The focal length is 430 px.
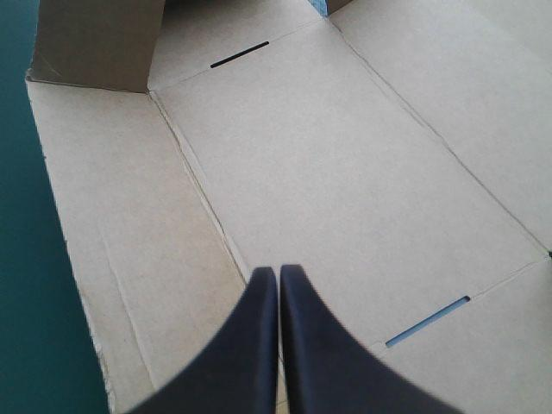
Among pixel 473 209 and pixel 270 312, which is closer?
pixel 270 312

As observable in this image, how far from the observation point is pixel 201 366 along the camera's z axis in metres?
0.072

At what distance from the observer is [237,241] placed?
301mm

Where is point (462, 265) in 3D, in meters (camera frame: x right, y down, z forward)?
(0.127, 0.053, 0.286)

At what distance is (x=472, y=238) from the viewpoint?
0.296 meters

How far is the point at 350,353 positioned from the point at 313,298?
22mm

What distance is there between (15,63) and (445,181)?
38.6 centimetres

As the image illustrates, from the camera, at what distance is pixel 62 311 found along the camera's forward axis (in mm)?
280

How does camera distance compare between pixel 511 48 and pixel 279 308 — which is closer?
pixel 279 308

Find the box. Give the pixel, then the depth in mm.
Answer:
[345, 172], 326 mm

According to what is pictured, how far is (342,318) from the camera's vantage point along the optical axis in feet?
0.892

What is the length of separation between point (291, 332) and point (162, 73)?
1.122ft

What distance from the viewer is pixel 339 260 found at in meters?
0.292

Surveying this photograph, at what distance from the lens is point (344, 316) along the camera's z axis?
0.894ft

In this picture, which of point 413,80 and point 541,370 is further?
point 413,80

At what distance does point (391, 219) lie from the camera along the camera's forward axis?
305mm

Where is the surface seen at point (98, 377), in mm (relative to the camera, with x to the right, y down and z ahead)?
(-105, 116, 260)

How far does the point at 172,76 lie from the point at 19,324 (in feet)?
0.742
